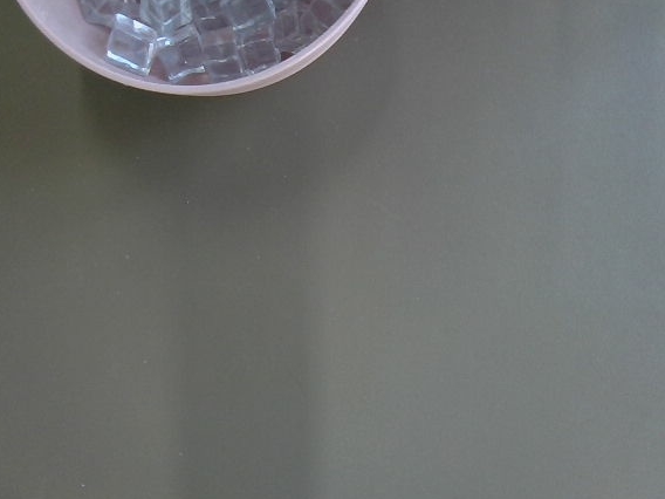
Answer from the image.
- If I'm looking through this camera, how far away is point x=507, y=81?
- around 32 cm
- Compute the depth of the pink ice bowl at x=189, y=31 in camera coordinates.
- around 28 cm
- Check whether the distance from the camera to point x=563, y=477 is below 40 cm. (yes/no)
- yes
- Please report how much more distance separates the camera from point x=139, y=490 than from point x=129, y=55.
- around 8 cm
